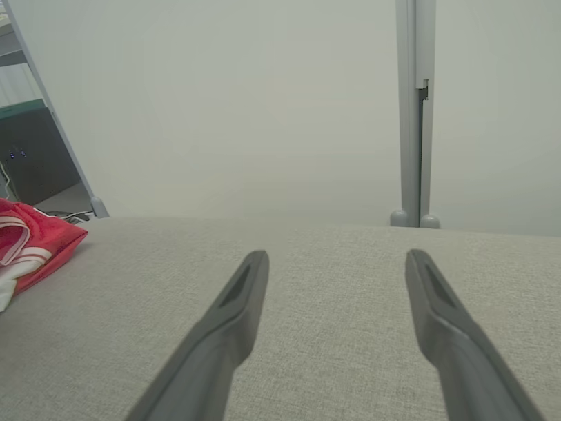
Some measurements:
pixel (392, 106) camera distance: 63.3 centimetres
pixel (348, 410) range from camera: 20.0 centimetres
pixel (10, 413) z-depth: 26.5 centimetres
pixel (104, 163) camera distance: 109.4 centimetres
